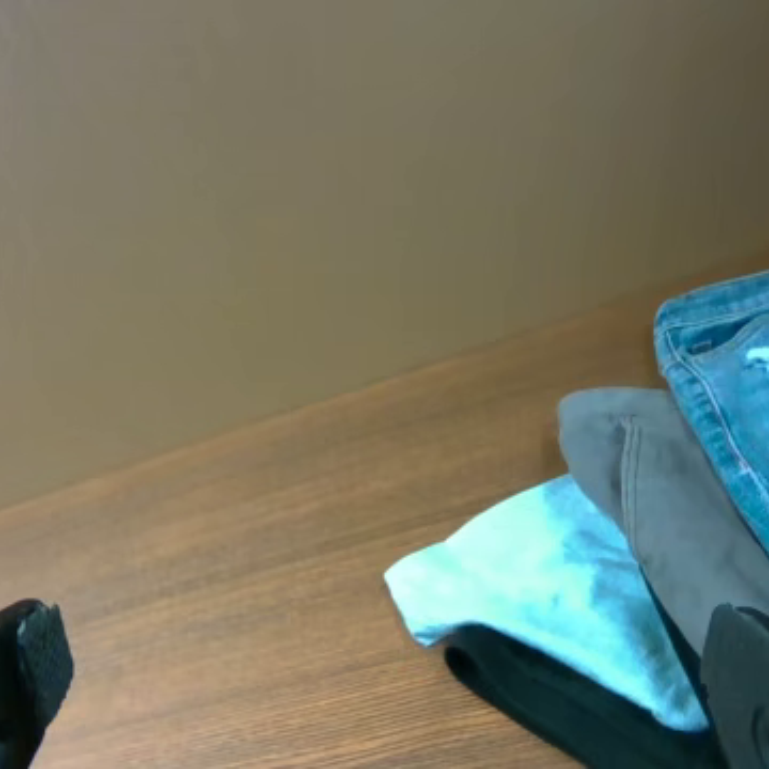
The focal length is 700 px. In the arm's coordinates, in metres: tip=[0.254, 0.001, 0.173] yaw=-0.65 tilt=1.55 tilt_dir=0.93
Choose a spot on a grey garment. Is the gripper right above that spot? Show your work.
Grey garment: at (641, 471)
Where the gripper would land: below the picture
Error right in the picture ≈ 0.071 m
Error up in the picture ≈ 0.194 m
Picture right, in the arm's axes = (cos(yaw), sin(yaw)) = (cos(-0.65), sin(-0.65)) = (0.796, -0.605)
Picture up, in the arm's axes = (-sin(yaw), cos(yaw)) = (0.605, 0.796)
Move = error right * picture right + error up * picture up = 0.071 * (0.796, -0.605) + 0.194 * (0.605, 0.796) = (0.174, 0.111) m
New position = tip + move = (0.254, 0.001) + (0.174, 0.111) = (0.428, 0.112) m
Length of the move = sqrt(0.174^2 + 0.111^2) = 0.206 m
Lined up (within 0.02 m)? 0.206 >= 0.02, so no
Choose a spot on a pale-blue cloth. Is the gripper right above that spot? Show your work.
Pale-blue cloth: at (532, 575)
Where the gripper would land: below the picture
Error right in the picture ≈ 0.009 m
Error up in the picture ≈ 0.201 m
Picture right, in the arm's axes = (cos(yaw), sin(yaw)) = (cos(-0.65), sin(-0.65)) = (0.796, -0.605)
Picture up, in the arm's axes = (-sin(yaw), cos(yaw)) = (0.605, 0.796)
Move = error right * picture right + error up * picture up = 0.009 * (0.796, -0.605) + 0.201 * (0.605, 0.796) = (0.129, 0.155) m
New position = tip + move = (0.254, 0.001) + (0.129, 0.155) = (0.383, 0.156) m
Length of the move = sqrt(0.129^2 + 0.155^2) = 0.202 m
Lined up (within 0.02 m)? 0.202 >= 0.02, so no
